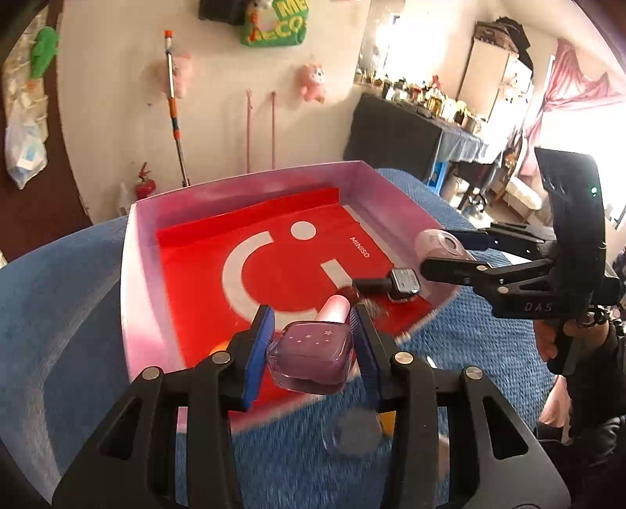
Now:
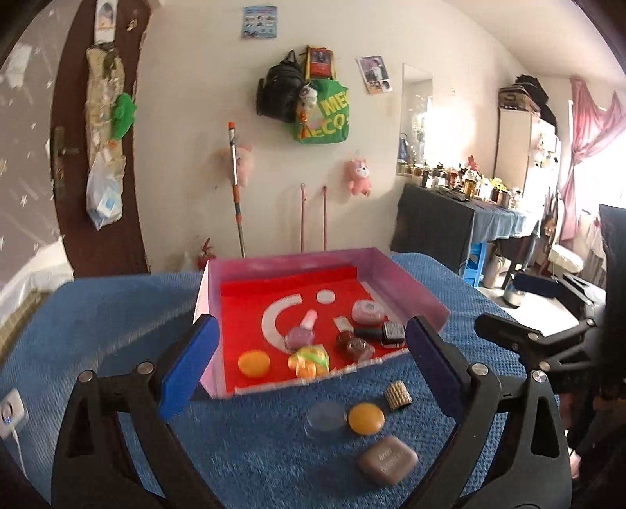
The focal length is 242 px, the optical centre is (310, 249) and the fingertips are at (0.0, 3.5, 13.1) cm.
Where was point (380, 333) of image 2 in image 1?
[389, 284]
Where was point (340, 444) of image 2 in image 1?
[371, 452]
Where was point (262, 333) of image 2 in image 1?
[226, 295]
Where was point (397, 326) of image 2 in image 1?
[408, 273]
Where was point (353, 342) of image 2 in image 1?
[363, 306]
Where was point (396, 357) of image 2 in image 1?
[419, 324]
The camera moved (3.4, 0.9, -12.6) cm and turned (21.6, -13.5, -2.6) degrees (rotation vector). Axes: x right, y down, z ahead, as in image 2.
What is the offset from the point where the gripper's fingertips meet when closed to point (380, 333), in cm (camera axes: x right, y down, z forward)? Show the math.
In image 1: (389, 284)
Lens distortion: small
Without the rotation = (389, 284) rotated by (-21.6, 13.5, 2.6) degrees = (474, 407)
Parallax in x = 474 - 380 = 94 px
Pixels from centre = 474 - 310 = 164 px
Depth = (focal length · move right - pixels from centre · move ahead) / parallax = (242 · 3.4 - 164 · (-12.6)) / 94 = (822.8 - (-2066.4)) / 94 = 2889.2 / 94 = 30.7 cm
Right of the camera ≈ 9.6 cm
Down from the camera ≈ 11.4 cm
From the fingertips = (right, down, depth) - fingertips = (9.6, 11.4, 30.7) - (0.0, 3.5, 13.1) = (9.6, 7.9, 17.6) cm
Between the fingers? no
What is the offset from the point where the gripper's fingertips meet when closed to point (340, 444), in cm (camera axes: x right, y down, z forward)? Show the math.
In image 1: (371, 452)
Lens distortion: too large to triangulate
Estimated depth ≈ 18.2 cm
Right of the camera ≈ 2.9 cm
Down from the camera ≈ 19.4 cm
From the fingertips = (right, down, depth) - fingertips = (2.9, 19.4, 18.2) - (0.0, 3.5, 13.1) = (2.9, 15.9, 5.1) cm
Between the fingers? no
